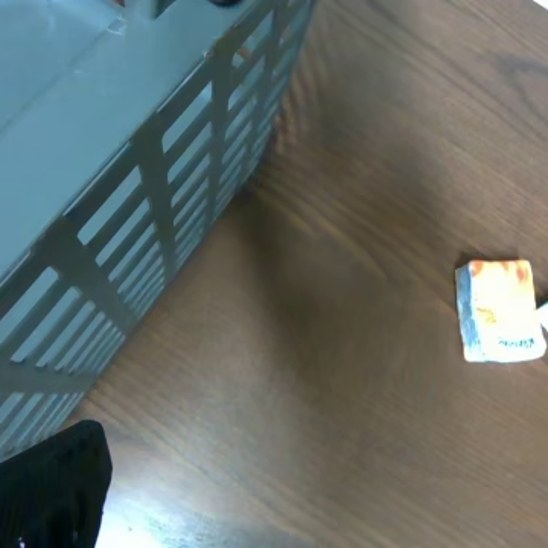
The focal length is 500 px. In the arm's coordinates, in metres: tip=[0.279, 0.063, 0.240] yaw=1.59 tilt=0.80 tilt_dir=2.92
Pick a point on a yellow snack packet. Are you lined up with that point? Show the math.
Yellow snack packet: pixel (495, 282)
Spot straight below the gripper: (249, 440)
Error right in the image ~ 0.172 m
Error up in the image ~ 0.113 m
Image right, in the arm's axes = (cos(yaw), sin(yaw)) = (cos(1.59), sin(1.59)) = (-0.019, 1.000)
Image up, in the arm's axes = (-sin(yaw), cos(yaw)) = (-1.000, -0.019)
Move = error right * image right + error up * image up = 0.172 * (-0.019, 1.000) + 0.113 * (-1.000, -0.019) = (-0.116, 0.170) m
Goal = tip + move = (0.279, 0.063) + (-0.116, 0.170) = (0.163, 0.233) m
Length of the move = sqrt((-0.116)**2 + 0.170**2) = 0.206 m
Lined up (within 0.02 m)? 0.206 >= 0.02, so no
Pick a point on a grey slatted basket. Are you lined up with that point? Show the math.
Grey slatted basket: pixel (44, 302)
Spot straight below the gripper: (249, 440)
Error right in the image ~ -0.074 m
Error up in the image ~ 0.038 m
Image right, in the arm's axes = (cos(yaw), sin(yaw)) = (cos(1.59), sin(1.59)) = (-0.019, 1.000)
Image up, in the arm's axes = (-sin(yaw), cos(yaw)) = (-1.000, -0.019)
Move = error right * image right + error up * image up = -0.074 * (-0.019, 1.000) + 0.038 * (-1.000, -0.019) = (-0.037, -0.075) m
Goal = tip + move = (0.279, 0.063) + (-0.037, -0.075) = (0.242, -0.012) m
Length of the move = sqrt((-0.037)**2 + (-0.075)**2) = 0.084 m
Lined up (within 0.02 m)? 0.084 >= 0.02, so no
